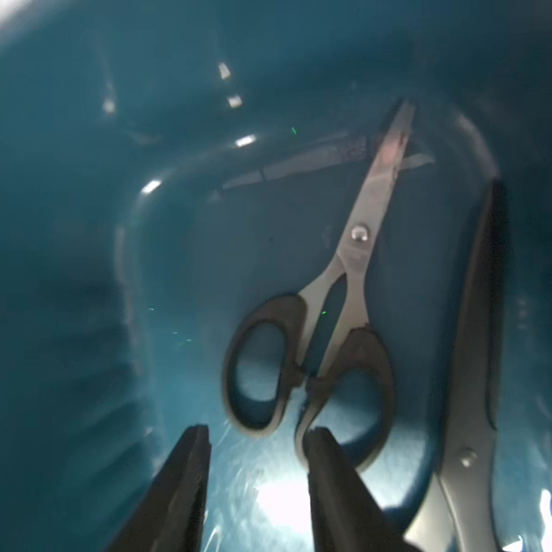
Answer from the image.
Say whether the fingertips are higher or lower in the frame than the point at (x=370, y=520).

higher

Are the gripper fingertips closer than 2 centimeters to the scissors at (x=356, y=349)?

no

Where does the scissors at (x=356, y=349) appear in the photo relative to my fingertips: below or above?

above

